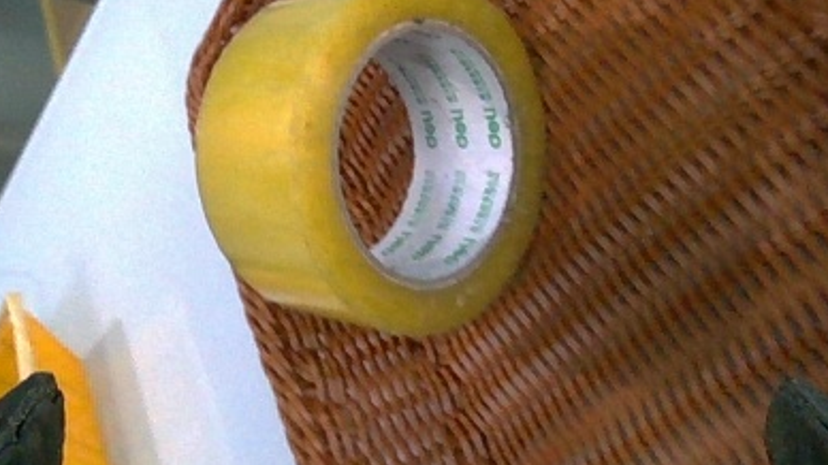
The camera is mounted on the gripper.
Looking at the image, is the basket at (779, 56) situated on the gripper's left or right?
right
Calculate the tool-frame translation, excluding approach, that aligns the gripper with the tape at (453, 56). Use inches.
1.1 right; 1.0 down
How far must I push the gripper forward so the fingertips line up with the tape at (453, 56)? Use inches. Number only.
7.6
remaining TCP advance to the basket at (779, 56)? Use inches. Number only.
5.9
